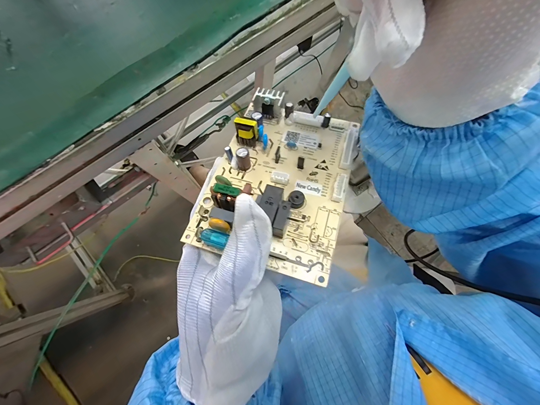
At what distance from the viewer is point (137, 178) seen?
1.297ft

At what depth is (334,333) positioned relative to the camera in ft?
0.715

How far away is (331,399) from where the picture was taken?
17.7 cm

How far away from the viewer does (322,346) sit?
0.701 feet

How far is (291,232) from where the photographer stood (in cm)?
15.9

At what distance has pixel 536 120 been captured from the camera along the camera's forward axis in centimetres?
11.0

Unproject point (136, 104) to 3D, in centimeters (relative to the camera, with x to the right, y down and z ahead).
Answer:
(-15.2, -11.1, 26.6)

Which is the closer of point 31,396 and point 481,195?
point 481,195

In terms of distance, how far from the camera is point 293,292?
364 millimetres

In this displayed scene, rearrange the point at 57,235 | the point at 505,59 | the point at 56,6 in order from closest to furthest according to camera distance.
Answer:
1. the point at 505,59
2. the point at 56,6
3. the point at 57,235

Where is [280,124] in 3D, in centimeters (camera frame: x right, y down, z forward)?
(0.9, -6.8, 20.3)

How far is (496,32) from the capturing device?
8.2 cm

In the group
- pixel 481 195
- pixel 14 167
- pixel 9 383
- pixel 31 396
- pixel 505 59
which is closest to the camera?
pixel 505 59

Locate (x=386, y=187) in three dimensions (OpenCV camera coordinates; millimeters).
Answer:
(89, -11, 179)

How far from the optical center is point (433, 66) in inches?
4.07

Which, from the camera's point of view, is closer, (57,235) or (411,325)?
(411,325)

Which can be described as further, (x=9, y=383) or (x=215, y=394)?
(x=9, y=383)

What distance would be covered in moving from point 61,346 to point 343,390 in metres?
1.164

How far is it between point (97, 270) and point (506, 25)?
3.585 ft

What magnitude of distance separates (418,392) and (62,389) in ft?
4.090

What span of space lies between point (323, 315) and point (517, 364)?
14.2 centimetres

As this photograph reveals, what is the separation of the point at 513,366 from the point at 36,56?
20.23 inches

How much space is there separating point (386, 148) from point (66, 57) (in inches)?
14.34
